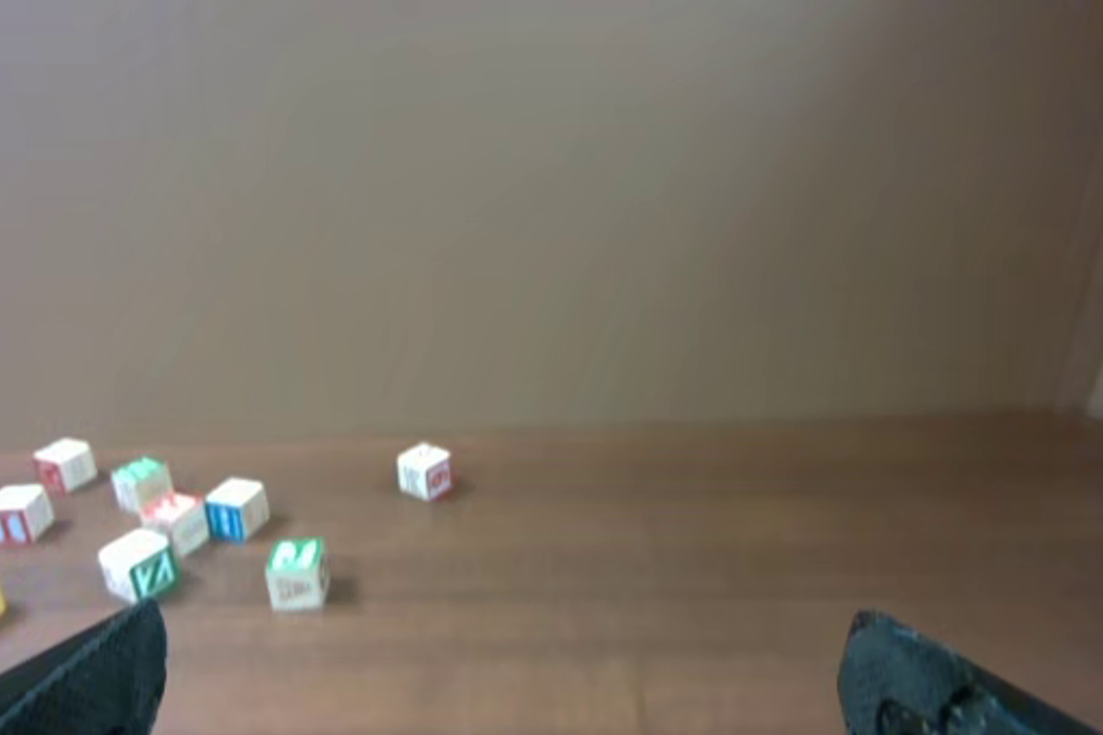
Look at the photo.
Prompt: Width across the green-sided wooden cube located at <297, 569>, please. Answer in cm. A rough figure will do.
Response: 4

Prompt: Farther one, the pale wooden cube located at <18, 511> or the green-sided wooden cube located at <297, 569>?
Response: pale wooden cube

